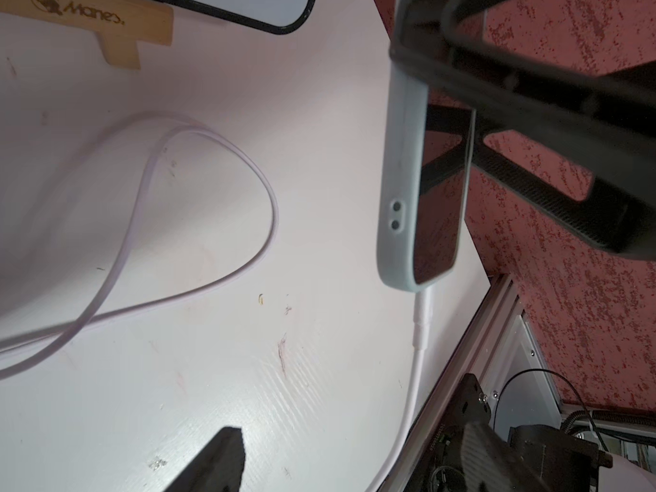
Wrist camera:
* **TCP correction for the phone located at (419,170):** Right 17 millimetres / up 69 millimetres.
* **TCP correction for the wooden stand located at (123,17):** Left 124 millimetres / up 118 millimetres.
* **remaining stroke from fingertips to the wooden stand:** 146 millimetres.
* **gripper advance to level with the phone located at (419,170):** 22 millimetres.
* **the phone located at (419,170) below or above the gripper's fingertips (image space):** Above.
